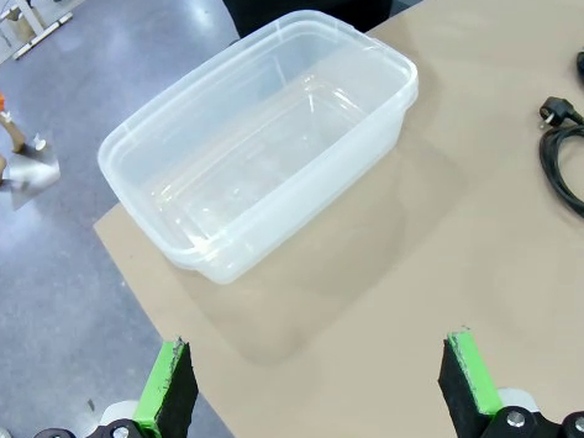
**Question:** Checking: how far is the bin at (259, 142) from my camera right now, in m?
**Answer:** 0.572 m.

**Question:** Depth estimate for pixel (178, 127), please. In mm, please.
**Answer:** I'd say 533 mm.

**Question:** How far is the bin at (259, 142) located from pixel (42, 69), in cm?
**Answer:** Just about 246.8 cm.

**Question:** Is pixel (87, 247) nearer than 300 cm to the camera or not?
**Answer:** Yes.

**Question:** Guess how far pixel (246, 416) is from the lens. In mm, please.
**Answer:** Its depth is about 416 mm.

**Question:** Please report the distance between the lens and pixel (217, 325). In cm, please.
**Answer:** About 47.1 cm from the camera.

